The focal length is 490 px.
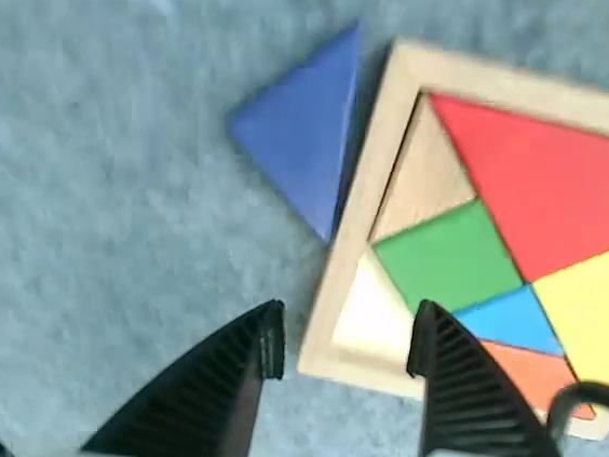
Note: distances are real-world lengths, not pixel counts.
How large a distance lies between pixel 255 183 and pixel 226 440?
3.36 inches

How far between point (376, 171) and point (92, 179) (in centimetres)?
9.1

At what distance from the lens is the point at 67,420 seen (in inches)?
8.67

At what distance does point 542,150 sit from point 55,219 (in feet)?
0.505

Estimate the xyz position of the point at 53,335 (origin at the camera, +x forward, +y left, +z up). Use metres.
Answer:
(0.195, 0.098, -0.042)

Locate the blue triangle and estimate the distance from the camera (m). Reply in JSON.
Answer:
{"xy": [299, 148], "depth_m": 0.142}

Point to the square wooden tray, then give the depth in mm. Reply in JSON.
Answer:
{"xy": [361, 207], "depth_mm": 148}

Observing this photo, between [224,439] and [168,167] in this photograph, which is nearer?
[224,439]

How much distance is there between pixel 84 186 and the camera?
0.524 feet

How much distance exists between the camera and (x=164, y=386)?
0.305ft

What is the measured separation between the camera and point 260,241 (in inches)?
6.46

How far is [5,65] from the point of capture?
0.468ft

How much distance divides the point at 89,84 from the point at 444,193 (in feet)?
0.354

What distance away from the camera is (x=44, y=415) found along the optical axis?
220 mm

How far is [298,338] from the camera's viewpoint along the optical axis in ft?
0.604

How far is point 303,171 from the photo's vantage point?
0.146m

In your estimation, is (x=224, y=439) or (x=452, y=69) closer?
(x=224, y=439)

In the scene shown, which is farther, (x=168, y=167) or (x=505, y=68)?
(x=168, y=167)

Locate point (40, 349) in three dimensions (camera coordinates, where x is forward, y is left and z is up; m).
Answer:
(0.199, 0.105, -0.048)
